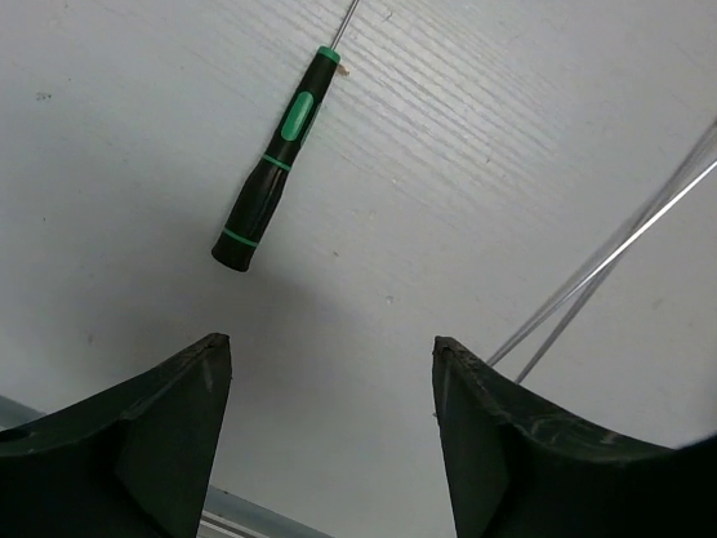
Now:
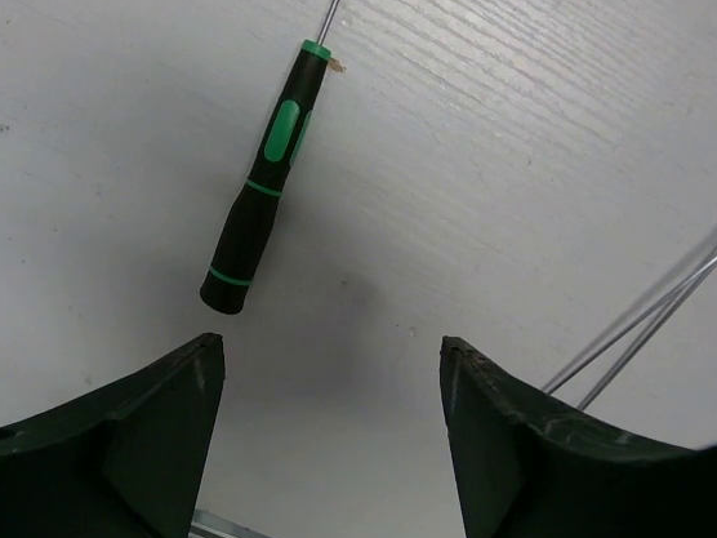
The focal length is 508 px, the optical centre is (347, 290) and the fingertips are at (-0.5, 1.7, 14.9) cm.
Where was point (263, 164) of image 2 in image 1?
[279, 142]
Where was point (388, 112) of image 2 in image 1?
[381, 111]
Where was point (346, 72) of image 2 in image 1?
[349, 76]
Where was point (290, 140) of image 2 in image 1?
[303, 124]
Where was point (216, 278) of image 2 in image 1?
[228, 237]
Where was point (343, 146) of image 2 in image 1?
[343, 135]
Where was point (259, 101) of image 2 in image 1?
[276, 93]
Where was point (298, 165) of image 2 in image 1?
[305, 148]
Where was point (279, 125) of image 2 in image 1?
[295, 111]
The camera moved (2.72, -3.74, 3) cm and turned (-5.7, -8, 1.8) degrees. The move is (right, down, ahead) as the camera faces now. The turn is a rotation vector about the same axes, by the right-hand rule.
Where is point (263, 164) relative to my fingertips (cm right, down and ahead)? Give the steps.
Match in image 1: (279, 142)
Lens distortion: small
Without the rotation = (279, 142) rotated by (5.7, 8, -1.8) degrees = (344, 88)
Shift in x = 344 - 263 = 81 px
Pixels from centre = 344 - 347 = -3 px
Depth = (focal length * move right - pixels from centre * move ahead) / shift = (508 * 2.72 - (-3) * 3) / 81 = (1381.76 - (-9)) / 81 = 1390.76 / 81 = 17.2 cm
Right of the camera = (x - centre x) * depth / focal length = (263 - 347) * 17.2 / 508 = -2.8 cm
Down from the camera = (y - centre y) * depth / focal length = (164 - 290) * 17.2 / 508 = -4.3 cm
Offset = (right, down, depth) - fingertips = (-2.8, -4.3, 17.2) - (-0.5, 1.7, 14.9) = (-2.3, -6.0, 2.3) cm
If I closed now, would that point be between the fingertips? no
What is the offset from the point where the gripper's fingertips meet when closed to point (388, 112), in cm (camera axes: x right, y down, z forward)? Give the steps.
Match in image 1: (381, 111)
Lens distortion: small
Without the rotation = (381, 111) rotated by (5.7, 8, -1.8) degrees = (450, 46)
Shift in y = 46 - 112 = -66 px
Pixels from centre = 46 - 290 = -244 px
Depth = (focal length * move down - pixels from centre * move ahead) / shift = (508 * (-3.74) - (-244) * 3) / (-66) = (-1899.92 - (-732)) / (-66) = -1167.92 / (-66) = 17.7 cm
Right of the camera = (x - centre x) * depth / focal length = (388 - 347) * 17.7 / 508 = 1.4 cm
Down from the camera = (y - centre y) * depth / focal length = (112 - 290) * 17.7 / 508 = -6.2 cm
Offset = (right, down, depth) - fingertips = (1.4, -6.2, 17.7) - (-0.5, 1.7, 14.9) = (1.9, -7.9, 2.8) cm
If I closed now, would that point be between the fingertips? no
